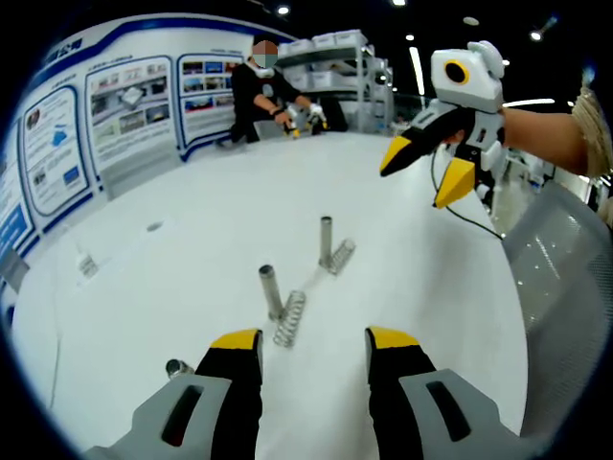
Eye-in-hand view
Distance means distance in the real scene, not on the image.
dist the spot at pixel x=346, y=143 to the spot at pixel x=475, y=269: 97.0 cm.
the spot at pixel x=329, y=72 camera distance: 189.1 cm.
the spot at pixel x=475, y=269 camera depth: 19.9 cm.
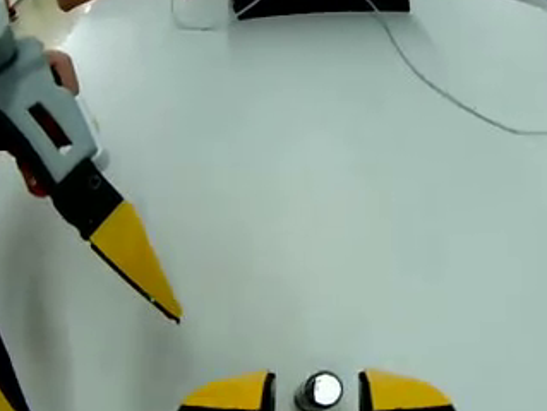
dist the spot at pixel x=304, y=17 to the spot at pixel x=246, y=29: 7.3 cm.
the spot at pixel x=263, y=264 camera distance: 20.6 cm.
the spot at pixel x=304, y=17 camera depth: 37.5 cm.
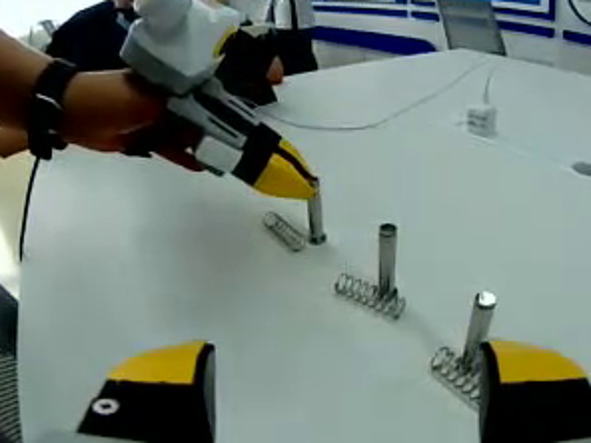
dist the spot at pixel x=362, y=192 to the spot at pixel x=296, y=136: 19.0 cm.
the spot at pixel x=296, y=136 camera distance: 58.4 cm.
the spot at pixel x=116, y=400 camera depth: 8.4 cm.
